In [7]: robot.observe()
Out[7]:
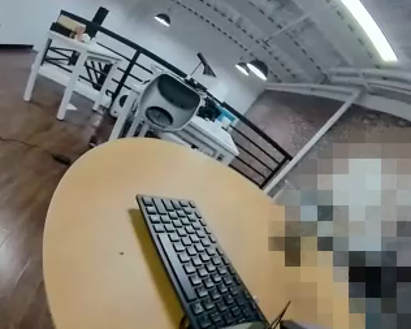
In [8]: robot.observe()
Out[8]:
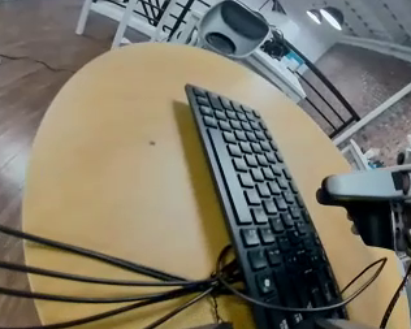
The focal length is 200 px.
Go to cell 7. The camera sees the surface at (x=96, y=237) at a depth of 25 centimetres.
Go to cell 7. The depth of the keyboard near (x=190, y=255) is 28 centimetres.
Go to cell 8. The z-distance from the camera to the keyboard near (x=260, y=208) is 18 centimetres.
